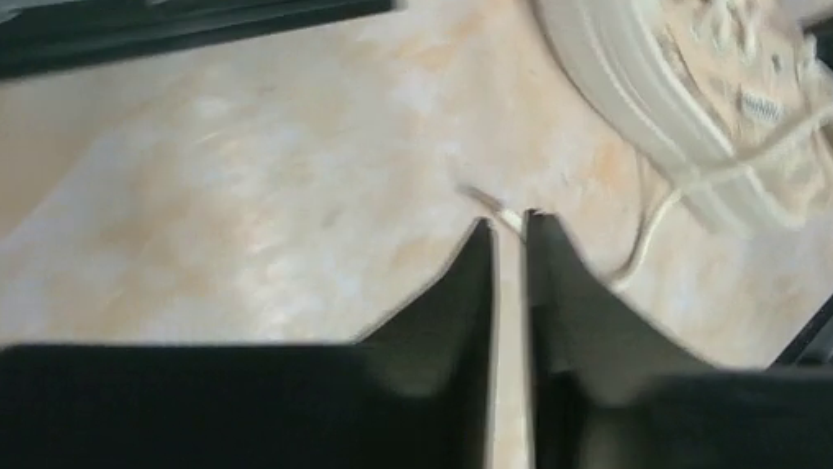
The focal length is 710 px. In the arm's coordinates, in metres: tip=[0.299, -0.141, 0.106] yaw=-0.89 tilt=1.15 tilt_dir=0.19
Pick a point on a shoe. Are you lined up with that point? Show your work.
Shoe: pixel (687, 61)
Spot straight below the gripper: (291, 217)
Offset right in the image ≈ 0.149 m
Offset up in the image ≈ 0.061 m
Image right, in the arm's axes = (cos(yaw), sin(yaw)) = (cos(-0.89), sin(-0.89)) = (0.629, -0.777)
Image up, in the arm's axes = (-sin(yaw), cos(yaw)) = (0.777, 0.629)
Move = offset right × image right + offset up × image up = 0.149 × (0.629, -0.777) + 0.061 × (0.777, 0.629) = (0.141, -0.077) m
New position = tip + move = (0.299, -0.141) + (0.141, -0.077) = (0.440, -0.218) m
Distance to move = √(0.141² + (-0.077)²) = 0.161 m
Lined up (within 0.02 m)? 0.161 ≥ 0.02, so no
